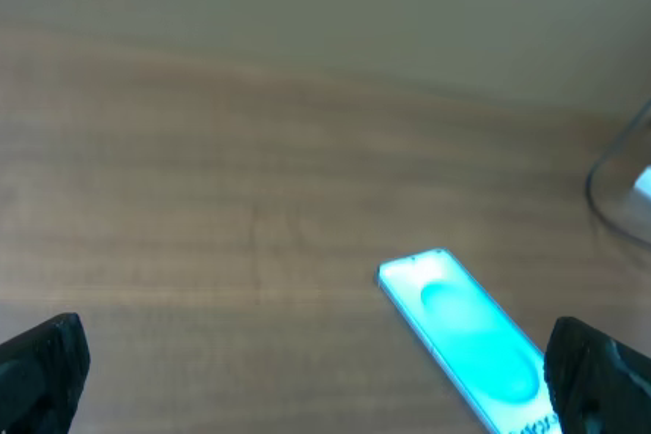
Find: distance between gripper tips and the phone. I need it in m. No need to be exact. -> roughly 0.24 metres
